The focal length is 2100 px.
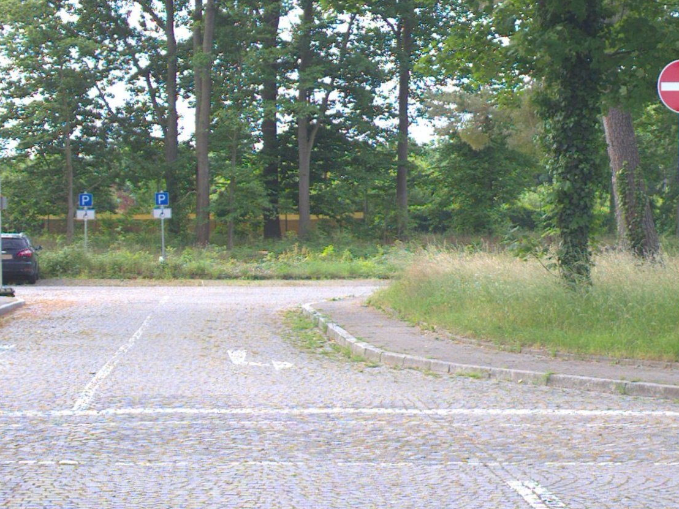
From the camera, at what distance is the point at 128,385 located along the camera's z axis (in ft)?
67.8

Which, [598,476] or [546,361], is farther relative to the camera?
[546,361]

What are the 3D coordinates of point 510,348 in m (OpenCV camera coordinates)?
(2.12, 1.17, 26.03)

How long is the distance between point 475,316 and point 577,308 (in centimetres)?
348

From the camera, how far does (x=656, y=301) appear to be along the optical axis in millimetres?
24205

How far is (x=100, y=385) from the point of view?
20637 mm

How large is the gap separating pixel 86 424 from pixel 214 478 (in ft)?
13.1

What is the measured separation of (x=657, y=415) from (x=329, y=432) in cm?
334

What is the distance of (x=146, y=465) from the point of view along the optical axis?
44.4ft

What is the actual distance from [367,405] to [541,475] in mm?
5591

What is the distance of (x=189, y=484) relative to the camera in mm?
12393

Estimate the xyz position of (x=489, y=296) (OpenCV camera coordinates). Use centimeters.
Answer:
(220, 61, 3072)

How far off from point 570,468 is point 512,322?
13965 millimetres

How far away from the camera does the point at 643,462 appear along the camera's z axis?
13.9 metres

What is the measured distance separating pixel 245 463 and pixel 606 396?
24.4ft

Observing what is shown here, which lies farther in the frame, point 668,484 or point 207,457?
point 207,457

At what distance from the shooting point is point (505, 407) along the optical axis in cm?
1856

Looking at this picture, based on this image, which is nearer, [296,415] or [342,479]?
[342,479]

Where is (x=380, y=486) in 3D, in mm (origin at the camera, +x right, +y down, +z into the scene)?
(241, 1369, 12479)

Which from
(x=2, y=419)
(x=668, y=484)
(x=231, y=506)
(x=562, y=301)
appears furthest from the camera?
(x=562, y=301)

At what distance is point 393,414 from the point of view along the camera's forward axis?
56.7 ft

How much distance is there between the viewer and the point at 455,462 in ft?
45.2

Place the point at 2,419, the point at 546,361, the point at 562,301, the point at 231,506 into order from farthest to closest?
1. the point at 562,301
2. the point at 546,361
3. the point at 2,419
4. the point at 231,506
